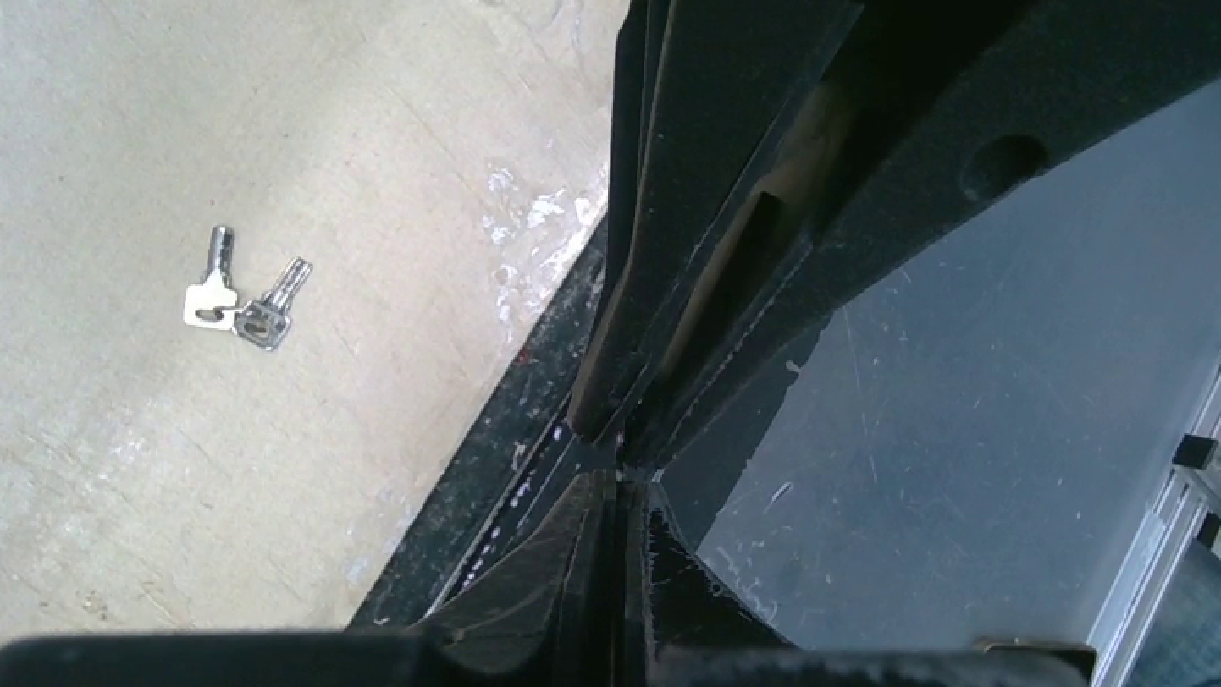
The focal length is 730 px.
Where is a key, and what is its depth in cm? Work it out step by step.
Pixel: (261, 322)
Edge pixels: (249, 341), (304, 259)
Size in the image = √((304 − 249)² + (341 − 259)²) = 99 px
Physical size ≈ 4.1 cm
Depth = focal length × physical size ÷ size in the image = 730 × 4.1 ÷ 99 = 30.2 cm
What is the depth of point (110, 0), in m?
0.269
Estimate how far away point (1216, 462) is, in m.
0.643
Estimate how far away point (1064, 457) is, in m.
0.570
